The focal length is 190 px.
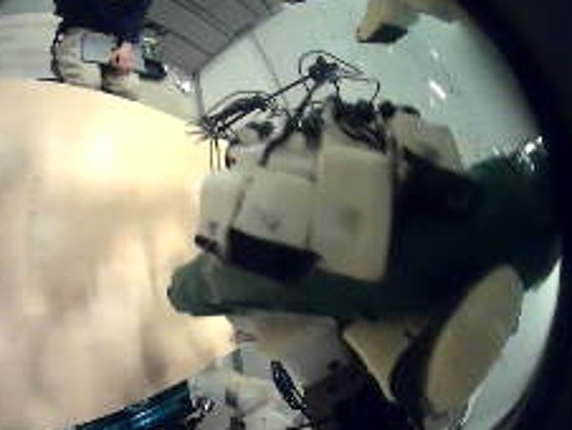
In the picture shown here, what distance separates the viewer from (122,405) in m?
0.150

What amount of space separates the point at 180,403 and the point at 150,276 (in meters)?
0.389

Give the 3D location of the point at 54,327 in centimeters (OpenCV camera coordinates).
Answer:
(-35.4, 17.4, 10.8)

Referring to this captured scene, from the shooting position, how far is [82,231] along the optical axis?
20.8cm

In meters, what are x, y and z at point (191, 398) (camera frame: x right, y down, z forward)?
(-0.220, 0.518, 0.328)

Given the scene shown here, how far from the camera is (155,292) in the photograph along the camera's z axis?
1.046ft

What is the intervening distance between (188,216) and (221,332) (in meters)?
0.361

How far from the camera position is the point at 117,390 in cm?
15.8

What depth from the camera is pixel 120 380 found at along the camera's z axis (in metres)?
0.174

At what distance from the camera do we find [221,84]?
5.219 ft

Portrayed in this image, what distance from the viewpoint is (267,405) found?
0.287 metres

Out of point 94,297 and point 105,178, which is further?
point 105,178

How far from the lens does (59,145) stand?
18.8 cm

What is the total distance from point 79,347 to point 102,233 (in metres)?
0.229

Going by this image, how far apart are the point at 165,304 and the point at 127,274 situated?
117mm

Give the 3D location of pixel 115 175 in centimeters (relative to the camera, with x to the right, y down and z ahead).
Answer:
(-35.5, -10.5, 29.9)

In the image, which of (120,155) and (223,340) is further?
(223,340)

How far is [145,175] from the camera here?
1.227 ft

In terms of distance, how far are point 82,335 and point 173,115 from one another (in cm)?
170.6

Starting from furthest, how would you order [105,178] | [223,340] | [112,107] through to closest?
[223,340] → [112,107] → [105,178]

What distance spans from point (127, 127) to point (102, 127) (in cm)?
7.1

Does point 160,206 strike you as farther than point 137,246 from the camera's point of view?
Yes

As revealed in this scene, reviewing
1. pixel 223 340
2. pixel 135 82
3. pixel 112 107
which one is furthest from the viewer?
pixel 135 82
